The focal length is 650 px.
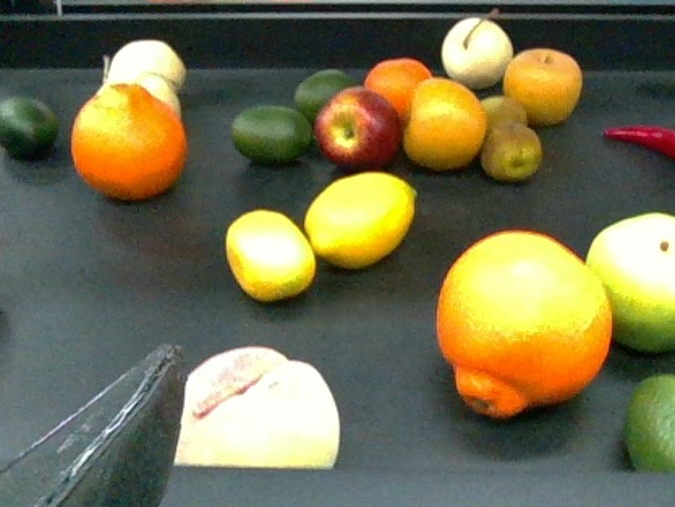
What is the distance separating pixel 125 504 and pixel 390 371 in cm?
31.6

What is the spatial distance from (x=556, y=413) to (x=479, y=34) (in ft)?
1.790

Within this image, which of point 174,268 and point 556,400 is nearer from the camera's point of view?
point 556,400

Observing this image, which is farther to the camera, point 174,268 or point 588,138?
point 588,138

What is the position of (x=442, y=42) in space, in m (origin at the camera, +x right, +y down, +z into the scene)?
(0.138, -0.276, 0.825)

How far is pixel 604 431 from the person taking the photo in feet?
1.102

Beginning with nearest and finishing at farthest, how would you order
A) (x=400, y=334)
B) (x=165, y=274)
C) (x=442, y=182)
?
1. (x=400, y=334)
2. (x=165, y=274)
3. (x=442, y=182)

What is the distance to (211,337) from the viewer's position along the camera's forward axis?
1.431 feet

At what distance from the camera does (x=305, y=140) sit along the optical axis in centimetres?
63.3

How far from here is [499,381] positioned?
1.082ft

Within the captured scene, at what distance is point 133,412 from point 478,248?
0.298 metres

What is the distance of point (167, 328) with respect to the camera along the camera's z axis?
1.466 feet

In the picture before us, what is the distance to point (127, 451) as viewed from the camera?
0.084 m

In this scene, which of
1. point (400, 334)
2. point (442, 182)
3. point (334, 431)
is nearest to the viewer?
point (334, 431)

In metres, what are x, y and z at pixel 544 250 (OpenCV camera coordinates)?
(0.113, -0.002, 0.344)

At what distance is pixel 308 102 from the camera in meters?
0.677

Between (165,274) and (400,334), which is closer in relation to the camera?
(400,334)

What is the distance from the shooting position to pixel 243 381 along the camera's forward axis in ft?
1.034

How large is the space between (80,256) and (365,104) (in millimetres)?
281

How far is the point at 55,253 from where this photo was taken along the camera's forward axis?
20.96 inches

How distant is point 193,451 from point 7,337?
0.733 ft

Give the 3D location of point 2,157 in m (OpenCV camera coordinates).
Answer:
(-0.344, -0.099, 0.688)

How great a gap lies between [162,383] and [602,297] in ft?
0.977
